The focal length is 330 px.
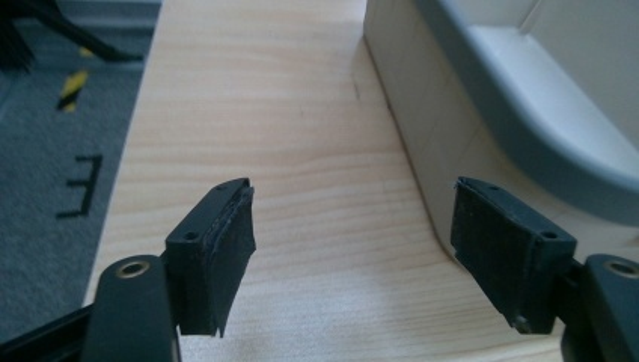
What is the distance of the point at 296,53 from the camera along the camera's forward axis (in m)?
0.263

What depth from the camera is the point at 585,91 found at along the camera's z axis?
26.9 centimetres

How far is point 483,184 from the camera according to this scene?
0.092 m

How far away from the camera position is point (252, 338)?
0.446ft

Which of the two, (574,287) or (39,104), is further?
(39,104)

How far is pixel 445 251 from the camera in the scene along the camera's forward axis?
17.0 centimetres

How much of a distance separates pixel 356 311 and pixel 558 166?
0.098 metres

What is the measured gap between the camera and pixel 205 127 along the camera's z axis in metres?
0.203

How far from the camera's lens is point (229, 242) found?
3.17 inches

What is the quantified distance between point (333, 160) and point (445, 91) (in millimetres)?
75

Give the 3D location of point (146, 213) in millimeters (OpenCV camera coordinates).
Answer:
(-87, 16, 164)

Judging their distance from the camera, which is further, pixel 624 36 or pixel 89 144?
pixel 89 144

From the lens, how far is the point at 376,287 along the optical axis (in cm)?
15.5

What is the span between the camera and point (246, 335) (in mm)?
136

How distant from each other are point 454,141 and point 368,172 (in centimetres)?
5.9

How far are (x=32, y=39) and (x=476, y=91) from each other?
1.549 meters

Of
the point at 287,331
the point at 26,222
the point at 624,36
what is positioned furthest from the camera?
the point at 26,222

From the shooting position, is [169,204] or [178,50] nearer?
[169,204]

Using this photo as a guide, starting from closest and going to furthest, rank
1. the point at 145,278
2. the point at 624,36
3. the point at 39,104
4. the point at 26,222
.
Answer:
the point at 145,278 → the point at 624,36 → the point at 26,222 → the point at 39,104

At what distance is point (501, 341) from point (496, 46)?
266 mm

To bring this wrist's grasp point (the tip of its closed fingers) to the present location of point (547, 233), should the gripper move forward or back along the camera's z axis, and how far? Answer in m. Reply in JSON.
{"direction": "back", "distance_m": 0.044}

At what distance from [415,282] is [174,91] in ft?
0.628

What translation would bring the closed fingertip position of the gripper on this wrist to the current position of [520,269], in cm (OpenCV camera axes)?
(3.5, 1.2, -4.2)

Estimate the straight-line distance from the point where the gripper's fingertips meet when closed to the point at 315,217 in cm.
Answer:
6.3

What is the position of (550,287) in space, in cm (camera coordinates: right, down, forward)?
(5.0, 2.3, 7.0)

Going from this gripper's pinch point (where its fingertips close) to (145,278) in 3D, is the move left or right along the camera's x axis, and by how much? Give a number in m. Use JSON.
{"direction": "left", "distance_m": 0.043}

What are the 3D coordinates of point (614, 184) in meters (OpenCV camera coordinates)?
(0.081, 0.001, 0.089)
